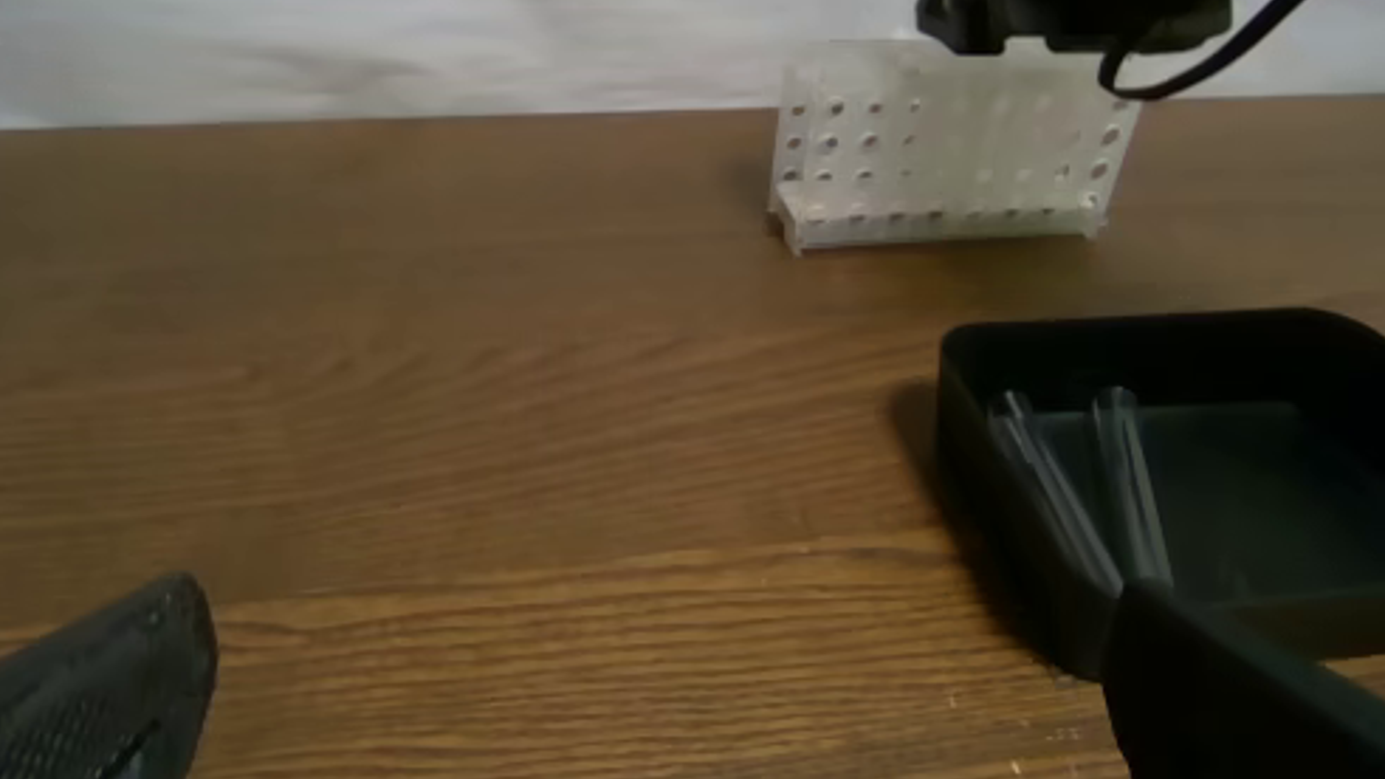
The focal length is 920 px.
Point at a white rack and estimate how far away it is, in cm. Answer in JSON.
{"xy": [943, 148], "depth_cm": 46.3}
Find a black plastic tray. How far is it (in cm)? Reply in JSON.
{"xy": [1363, 515], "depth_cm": 33.3}
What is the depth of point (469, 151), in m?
0.57
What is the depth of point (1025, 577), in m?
0.29
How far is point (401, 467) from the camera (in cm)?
33.8
